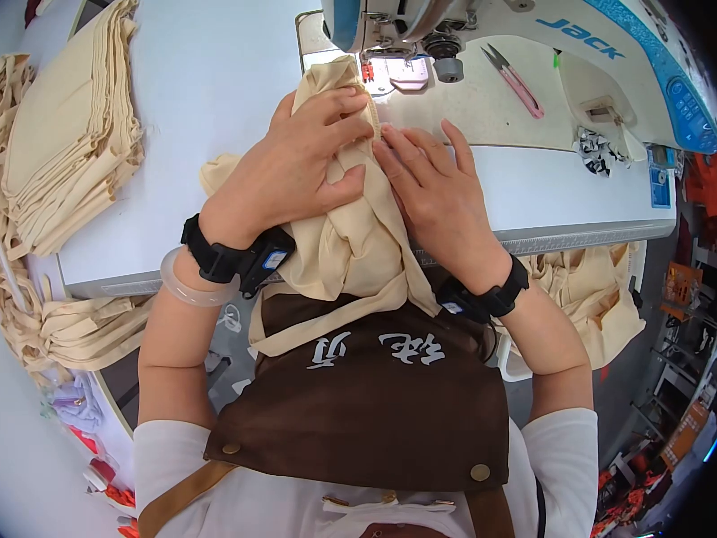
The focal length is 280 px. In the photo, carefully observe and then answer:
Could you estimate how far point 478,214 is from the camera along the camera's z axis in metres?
0.223

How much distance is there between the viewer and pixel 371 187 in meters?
0.232

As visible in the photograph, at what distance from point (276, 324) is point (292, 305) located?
49mm

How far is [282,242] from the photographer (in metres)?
0.239

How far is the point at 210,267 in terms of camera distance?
0.195 metres

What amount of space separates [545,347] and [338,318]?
0.233 meters

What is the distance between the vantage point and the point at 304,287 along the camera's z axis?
0.822ft

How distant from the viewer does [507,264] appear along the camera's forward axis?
23.4cm

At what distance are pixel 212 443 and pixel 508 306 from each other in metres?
0.285

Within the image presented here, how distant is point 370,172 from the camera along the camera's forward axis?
0.234 meters

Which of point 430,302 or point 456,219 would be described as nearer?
point 456,219

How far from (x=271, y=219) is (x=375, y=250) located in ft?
0.307

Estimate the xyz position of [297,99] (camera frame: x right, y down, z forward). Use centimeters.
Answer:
(-5.0, -15.0, 20.8)

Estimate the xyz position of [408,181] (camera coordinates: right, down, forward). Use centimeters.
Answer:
(4.3, -7.3, 22.2)

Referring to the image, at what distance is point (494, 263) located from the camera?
23.0cm

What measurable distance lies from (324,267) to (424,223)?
0.089 meters

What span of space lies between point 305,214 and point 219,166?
9.8 centimetres

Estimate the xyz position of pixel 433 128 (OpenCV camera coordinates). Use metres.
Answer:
(0.079, -0.140, 0.246)

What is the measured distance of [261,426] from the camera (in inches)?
6.99
